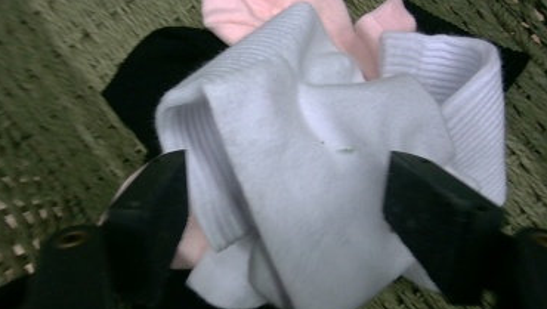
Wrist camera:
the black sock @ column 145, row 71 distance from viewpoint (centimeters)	16.4
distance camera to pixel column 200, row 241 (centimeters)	14.7
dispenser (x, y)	not in this picture
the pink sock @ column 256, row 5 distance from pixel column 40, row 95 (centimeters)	12.8
